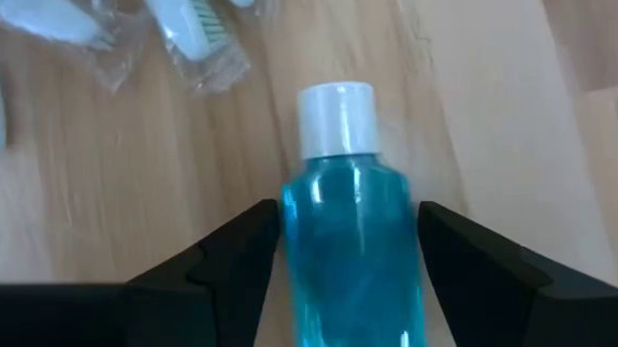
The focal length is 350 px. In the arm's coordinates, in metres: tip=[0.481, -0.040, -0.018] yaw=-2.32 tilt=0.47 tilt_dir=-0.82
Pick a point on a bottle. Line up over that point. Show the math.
Bottle: pixel (348, 217)
Spot straight below the gripper: (347, 214)
Gap right in the image ≈ -0.002 m
Gap up in the image ≈ 0.001 m
Image right, in the arm's axes = (cos(yaw), sin(yaw)) = (cos(-2.32), sin(-2.32)) = (-0.681, -0.732)
Image up, in the arm's axes = (-sin(yaw), cos(yaw)) = (0.732, -0.681)
Move = gap right × image right + gap up × image up = -0.002 × (-0.681, -0.732) + 0.001 × (0.732, -0.681) = (0.002, 0.001) m
New position = tip + move = (0.481, -0.040) + (0.002, 0.001) = (0.483, -0.039) m
Distance to move = √(0.002² + 0.001²) = 0.002 m
Lined up to begin with (within 0.02 m)? 0.002 < 0.02, so yes
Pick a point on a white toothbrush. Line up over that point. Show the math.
White toothbrush: pixel (190, 25)
Spot straight below the gripper: (347, 214)
Gap right in the image ≈ -0.045 m
Gap up in the image ≈ 0.051 m
Image right, in the arm's axes = (cos(yaw), sin(yaw)) = (cos(-2.32), sin(-2.32)) = (-0.681, -0.732)
Image up, in the arm's axes = (-sin(yaw), cos(yaw)) = (0.732, -0.681)
Move = gap right × image right + gap up × image up = -0.045 × (-0.681, -0.732) + 0.051 × (0.732, -0.681) = (0.068, -0.002) m
New position = tip + move = (0.481, -0.040) + (0.068, -0.002) = (0.549, -0.042) m
Distance to move = √(0.068² + (-0.002)²) = 0.068 m
Lined up to begin with (within 0.02 m)? 0.068 ≥ 0.02, so no
